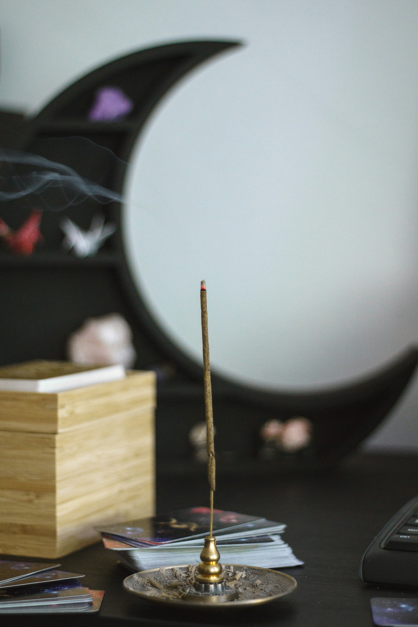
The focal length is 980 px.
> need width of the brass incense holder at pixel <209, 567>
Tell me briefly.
Somewhere near 3.9 in.
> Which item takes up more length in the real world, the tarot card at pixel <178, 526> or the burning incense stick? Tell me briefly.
Probably the burning incense stick.
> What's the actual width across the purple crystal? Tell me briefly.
Best guess: 1.8 in.
